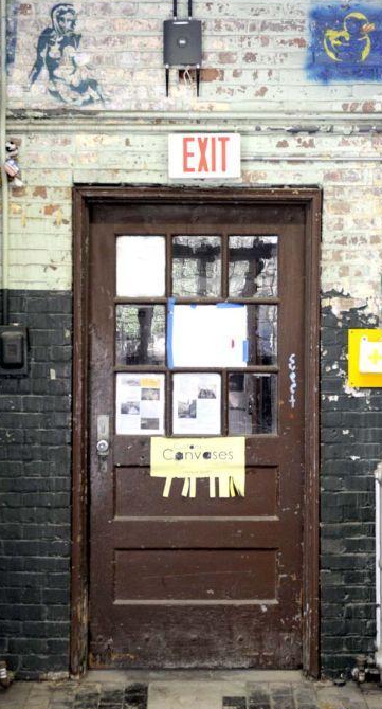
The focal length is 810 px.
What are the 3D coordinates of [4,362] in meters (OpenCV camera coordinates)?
(-0.99, 0.04, 4.29)

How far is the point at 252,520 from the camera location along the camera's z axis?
14.6 feet

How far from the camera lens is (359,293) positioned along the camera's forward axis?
14.2ft

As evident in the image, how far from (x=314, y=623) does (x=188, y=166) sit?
255 cm

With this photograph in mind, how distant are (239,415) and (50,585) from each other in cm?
138

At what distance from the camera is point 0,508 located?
14.3 feet

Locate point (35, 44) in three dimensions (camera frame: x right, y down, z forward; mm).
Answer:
(-826, -1644, 4294)

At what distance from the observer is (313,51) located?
431 cm

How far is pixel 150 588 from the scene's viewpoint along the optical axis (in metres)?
4.45

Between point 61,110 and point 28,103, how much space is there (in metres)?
0.18

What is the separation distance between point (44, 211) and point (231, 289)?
3.58 feet

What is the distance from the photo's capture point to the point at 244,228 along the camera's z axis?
14.5ft

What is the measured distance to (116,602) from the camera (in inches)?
176

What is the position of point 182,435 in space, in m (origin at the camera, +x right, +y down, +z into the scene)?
(-0.05, 0.45, 4.45)

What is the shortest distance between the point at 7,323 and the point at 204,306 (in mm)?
1066

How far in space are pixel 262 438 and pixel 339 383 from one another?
516 millimetres

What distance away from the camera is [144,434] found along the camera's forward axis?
4.45 metres

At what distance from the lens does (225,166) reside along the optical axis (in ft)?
14.0
